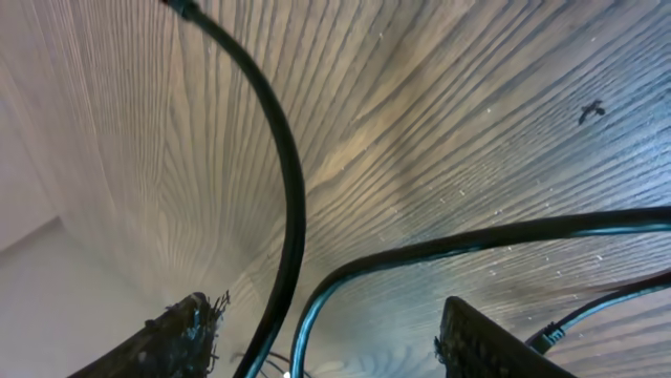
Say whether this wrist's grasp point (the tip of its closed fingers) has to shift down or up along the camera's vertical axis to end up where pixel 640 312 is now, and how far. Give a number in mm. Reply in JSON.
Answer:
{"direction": "down", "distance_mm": 28}

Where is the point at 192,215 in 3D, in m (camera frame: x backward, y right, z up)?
(-0.362, -0.149, -0.030)

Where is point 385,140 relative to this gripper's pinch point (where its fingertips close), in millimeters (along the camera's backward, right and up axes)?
(-87, 28, 60)

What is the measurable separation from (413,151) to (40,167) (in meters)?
0.620

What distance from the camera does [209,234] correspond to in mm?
372

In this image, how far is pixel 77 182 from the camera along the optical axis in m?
0.487

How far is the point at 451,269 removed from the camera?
218 mm

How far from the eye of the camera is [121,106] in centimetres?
29.5

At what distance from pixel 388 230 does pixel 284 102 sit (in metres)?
0.104

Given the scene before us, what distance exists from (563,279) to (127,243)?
60.1 cm

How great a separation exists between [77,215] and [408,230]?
646mm

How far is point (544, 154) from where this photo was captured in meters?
0.146

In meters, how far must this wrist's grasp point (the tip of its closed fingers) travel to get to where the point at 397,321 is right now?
0.218

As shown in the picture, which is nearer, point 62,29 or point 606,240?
point 606,240

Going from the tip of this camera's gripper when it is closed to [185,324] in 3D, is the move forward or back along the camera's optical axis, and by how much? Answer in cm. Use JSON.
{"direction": "back", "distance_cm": 1.8}

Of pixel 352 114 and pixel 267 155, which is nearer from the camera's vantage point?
pixel 352 114

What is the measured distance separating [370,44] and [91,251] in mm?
838

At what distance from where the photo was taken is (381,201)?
21.1 cm

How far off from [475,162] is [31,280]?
89.7cm

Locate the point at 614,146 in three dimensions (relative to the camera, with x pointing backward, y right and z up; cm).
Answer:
(-13.1, 11.0, 1.6)

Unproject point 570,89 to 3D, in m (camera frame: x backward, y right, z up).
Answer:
(-0.126, 0.089, 0.036)

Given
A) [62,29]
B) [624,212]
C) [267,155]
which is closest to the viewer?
[624,212]

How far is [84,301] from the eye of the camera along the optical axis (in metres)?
0.722

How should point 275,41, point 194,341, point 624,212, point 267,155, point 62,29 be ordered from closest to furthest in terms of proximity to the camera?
point 194,341, point 624,212, point 275,41, point 267,155, point 62,29

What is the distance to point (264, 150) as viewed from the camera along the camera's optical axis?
9.30 inches

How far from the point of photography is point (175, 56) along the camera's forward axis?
22.1 cm

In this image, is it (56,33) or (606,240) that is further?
(56,33)
